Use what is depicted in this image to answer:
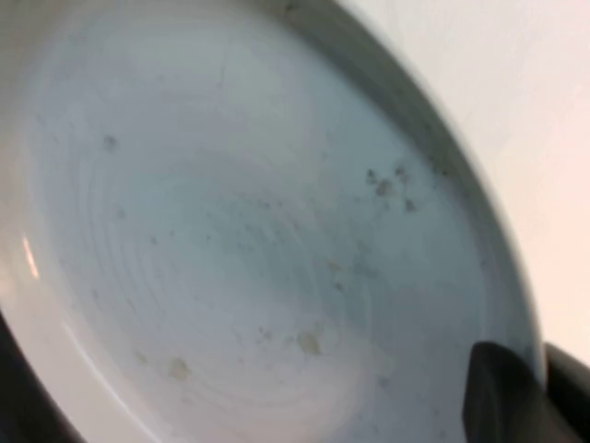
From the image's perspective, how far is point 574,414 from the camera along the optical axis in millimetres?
92

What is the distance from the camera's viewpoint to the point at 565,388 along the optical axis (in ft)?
0.31

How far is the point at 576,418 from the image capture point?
0.09 meters

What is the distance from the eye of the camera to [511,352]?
10.7 cm
